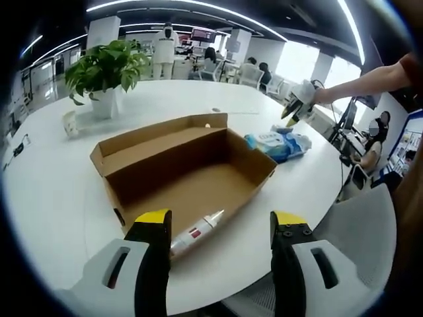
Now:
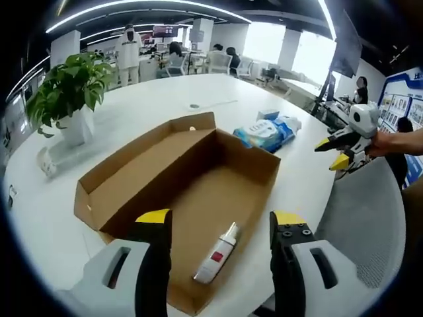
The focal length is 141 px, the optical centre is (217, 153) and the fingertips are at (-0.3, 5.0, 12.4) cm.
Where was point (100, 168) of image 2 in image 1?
[118, 138]
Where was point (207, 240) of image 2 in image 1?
[190, 217]
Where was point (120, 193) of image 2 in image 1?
[131, 158]
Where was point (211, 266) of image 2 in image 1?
[187, 240]
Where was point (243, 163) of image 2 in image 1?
[244, 163]
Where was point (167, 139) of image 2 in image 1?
[183, 131]
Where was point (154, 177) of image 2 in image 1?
[164, 151]
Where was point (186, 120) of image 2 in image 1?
[204, 117]
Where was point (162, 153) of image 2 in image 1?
[175, 138]
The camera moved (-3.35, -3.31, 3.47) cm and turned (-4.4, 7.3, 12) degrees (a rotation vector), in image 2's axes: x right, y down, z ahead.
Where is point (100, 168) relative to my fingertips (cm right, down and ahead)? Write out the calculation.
In image 1: (118, 138)
Lens distortion: too large to triangulate
Depth by eye ≈ 22.0 cm
Right of the camera ≈ -25.1 cm
Down from the camera ≈ 3.2 cm
From the fingertips = (right, down, depth) - fingertips = (-25.1, 3.2, 22.0) - (-0.3, 5.0, 12.4) = (-24.8, -1.8, 9.6) cm
Would the fingertips close on that exact spot? no
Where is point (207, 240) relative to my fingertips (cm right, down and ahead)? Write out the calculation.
In image 1: (190, 217)
Lens distortion: too large to triangulate
Depth by eye ≈ 20.6 cm
Right of the camera ≈ -1.8 cm
Down from the camera ≈ 14.9 cm
From the fingertips = (right, down, depth) - fingertips = (-1.8, 14.9, 20.6) - (-0.3, 5.0, 12.4) = (-1.5, 9.9, 8.2) cm
Would the fingertips close on that exact spot? no
